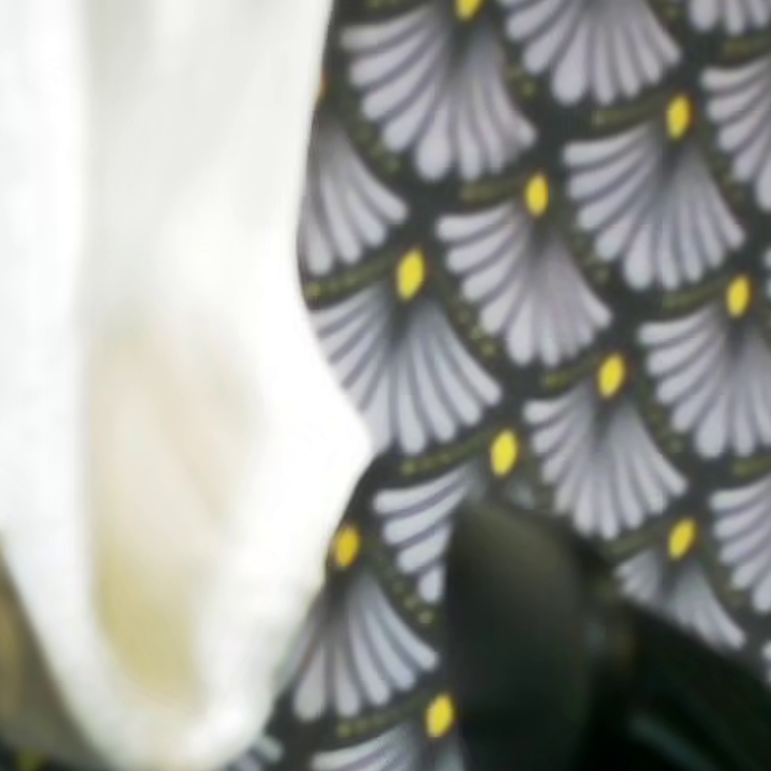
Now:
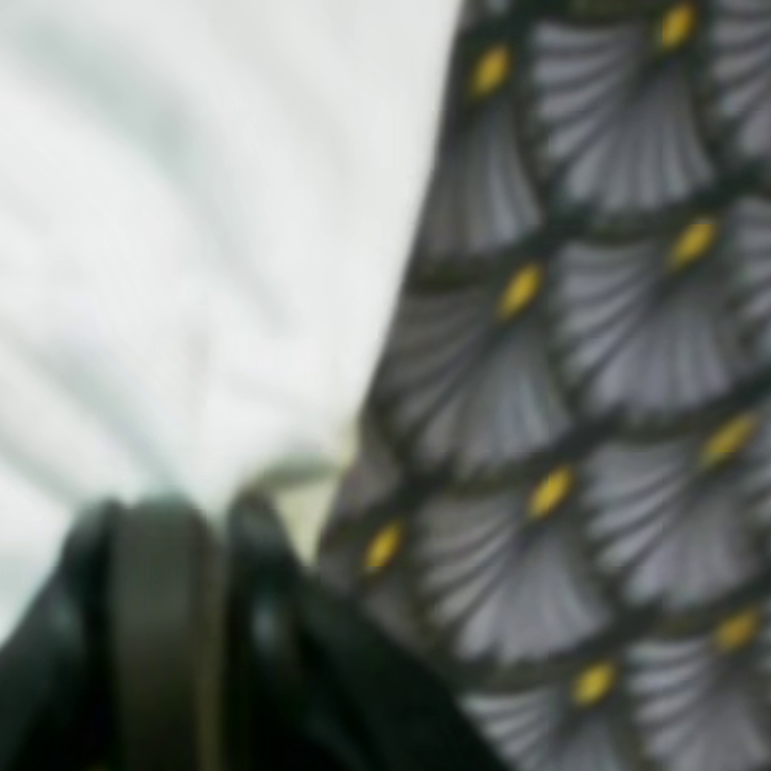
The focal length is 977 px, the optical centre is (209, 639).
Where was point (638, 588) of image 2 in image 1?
[428, 168]
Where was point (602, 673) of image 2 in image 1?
[416, 265]
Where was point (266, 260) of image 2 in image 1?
out of view
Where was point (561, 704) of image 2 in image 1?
[384, 305]
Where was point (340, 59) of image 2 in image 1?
out of view
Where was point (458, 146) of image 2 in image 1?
out of view
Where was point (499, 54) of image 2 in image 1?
out of view
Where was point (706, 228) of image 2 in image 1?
out of view
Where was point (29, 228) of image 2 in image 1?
out of view
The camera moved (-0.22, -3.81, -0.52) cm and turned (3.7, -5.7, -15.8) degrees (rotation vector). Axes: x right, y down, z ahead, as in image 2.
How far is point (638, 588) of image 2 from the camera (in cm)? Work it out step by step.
Match in image 1: (428, 168)
Lens distortion: small
Corrected for the turn = (428, 168) rotated by (-3.7, 5.7, 15.8) degrees = (638, 319)
Parallax in y = 319 - 588 = -269 px
Pixels from centre = 319 - 639 = -320 px
Depth = (focal length × move down - pixels from centre × move ahead) / parallax = (977 × (-3.81) - (-320) × (-0.52)) / (-269) = (-3722.37 - 166.4) / (-269) = -3888.77 / (-269) = 14.5 cm
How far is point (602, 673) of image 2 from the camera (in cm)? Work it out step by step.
Match in image 1: (416, 265)
Lens distortion: small
Corrected for the turn = (416, 265) rotated by (-3.7, 5.7, 15.8) degrees = (601, 408)
Parallax in y = 408 - 673 = -265 px
Pixels from centre = 408 - 639 = -231 px
Depth = (focal length × move down - pixels from centre × move ahead) / parallax = (977 × (-3.81) - (-231) × (-0.52)) / (-265) = (-3722.37 - 120.12) / (-265) = -3842.49 / (-265) = 14.5 cm
